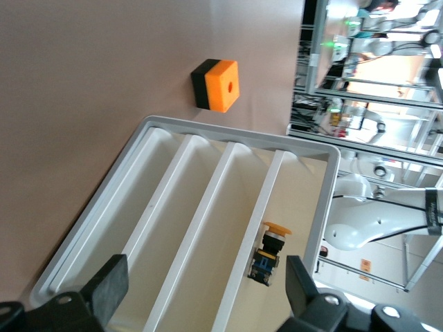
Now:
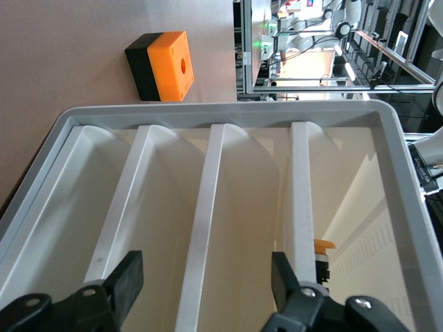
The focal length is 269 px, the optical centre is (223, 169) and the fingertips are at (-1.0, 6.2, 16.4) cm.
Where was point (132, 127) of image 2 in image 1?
[183, 133]
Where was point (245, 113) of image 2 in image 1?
[249, 139]
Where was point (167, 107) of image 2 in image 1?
[205, 126]
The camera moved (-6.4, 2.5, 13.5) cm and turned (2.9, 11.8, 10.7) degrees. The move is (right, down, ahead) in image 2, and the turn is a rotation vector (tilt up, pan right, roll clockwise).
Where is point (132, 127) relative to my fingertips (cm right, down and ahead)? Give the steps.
Same point in image 1: (183, 133)
Lens distortion: small
Corrected for the turn = (183, 133) rotated by (-2.9, -11.8, -10.7) degrees = (119, 159)
Disparity in y = 159 - 127 = 32 px
Pixels from centre = 159 - 169 = -10 px
Depth = (focal length * move down - pixels from centre * move ahead) / disparity = (269 * 2.5 - (-10) * 13.5) / 32 = (672.5 - (-135)) / 32 = 807.5 / 32 = 25.2 cm
Right of the camera = (x - centre x) * depth / focal length = (132 - 223) * 25.2 / 269 = -8.5 cm
Down from the camera = (y - centre y) * depth / focal length = (127 - 169) * 25.2 / 269 = -3.9 cm
Offset = (right, down, depth) - fingertips = (-8.5, -3.9, 25.2) - (-1.0, 6.2, 16.4) = (-7.5, -10.1, 8.8) cm
Between the fingers? no
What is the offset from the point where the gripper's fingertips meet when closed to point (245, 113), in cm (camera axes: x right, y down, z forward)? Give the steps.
Same point in image 1: (249, 139)
Lens distortion: small
Corrected for the turn = (249, 139) rotated by (-2.9, -11.8, -10.7) degrees = (189, 153)
Disparity in x = 189 - 245 = -56 px
Pixels from centre = 189 - 223 = -34 px
Depth = (focal length * move right - pixels from centre * move ahead) / disparity = (269 * (-6.4) - (-34) * 13.5) / (-56) = (-1721.6 - (-459)) / (-56) = -1262.6 / (-56) = 22.5 cm
Right of the camera = (x - centre x) * depth / focal length = (245 - 223) * 22.5 / 269 = 1.8 cm
Down from the camera = (y - centre y) * depth / focal length = (113 - 169) * 22.5 / 269 = -4.7 cm
Offset = (right, down, depth) - fingertips = (1.8, -4.7, 22.5) - (-1.0, 6.2, 16.4) = (2.8, -10.9, 6.1) cm
Between the fingers? no
